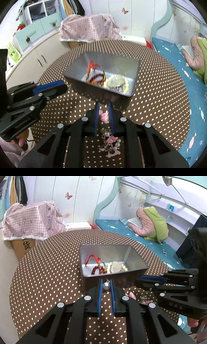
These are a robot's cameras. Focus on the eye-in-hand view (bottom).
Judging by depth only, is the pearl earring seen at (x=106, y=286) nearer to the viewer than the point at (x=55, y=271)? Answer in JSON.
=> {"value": true}
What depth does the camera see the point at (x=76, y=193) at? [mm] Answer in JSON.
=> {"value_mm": 1076}
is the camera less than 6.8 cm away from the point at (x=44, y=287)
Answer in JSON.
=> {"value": false}
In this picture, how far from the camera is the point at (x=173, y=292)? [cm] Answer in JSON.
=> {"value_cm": 8.2}
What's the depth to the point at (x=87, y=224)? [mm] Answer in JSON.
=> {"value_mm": 1399}
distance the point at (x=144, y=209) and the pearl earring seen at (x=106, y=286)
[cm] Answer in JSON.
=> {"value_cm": 153.5}
